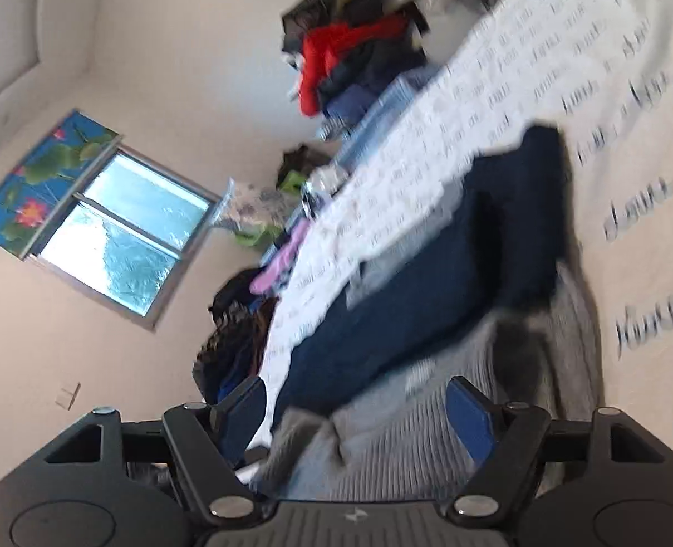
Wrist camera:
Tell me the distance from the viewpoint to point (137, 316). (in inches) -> 92.3 in
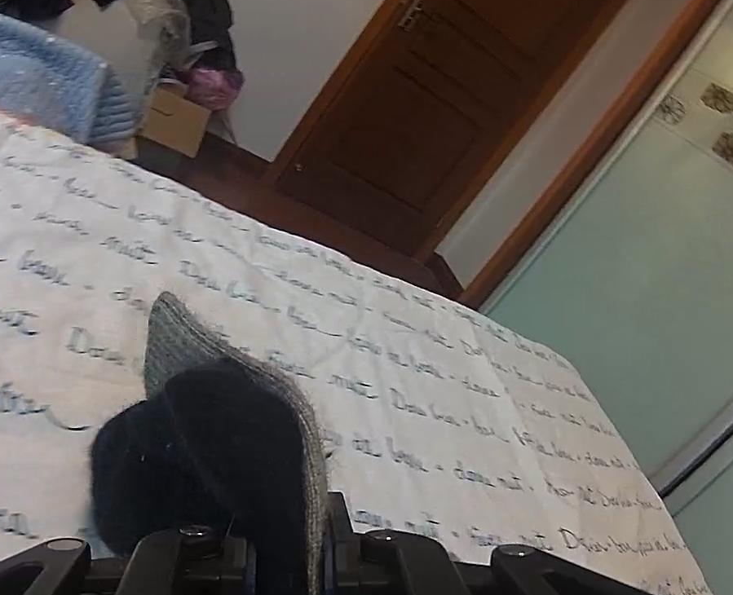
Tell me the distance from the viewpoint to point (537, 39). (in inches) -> 97.9 in
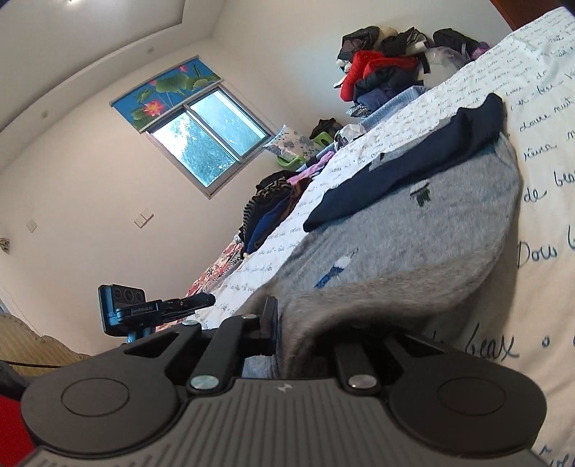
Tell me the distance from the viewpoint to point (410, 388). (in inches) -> 2.0 in
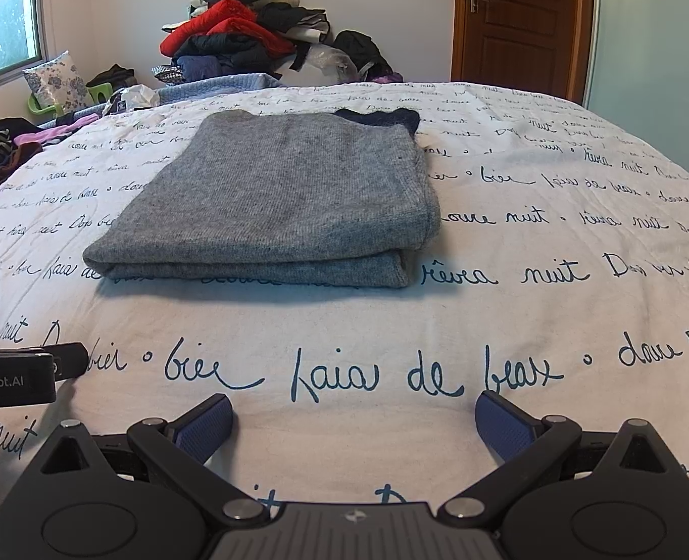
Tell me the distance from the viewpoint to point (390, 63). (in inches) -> 86.7 in
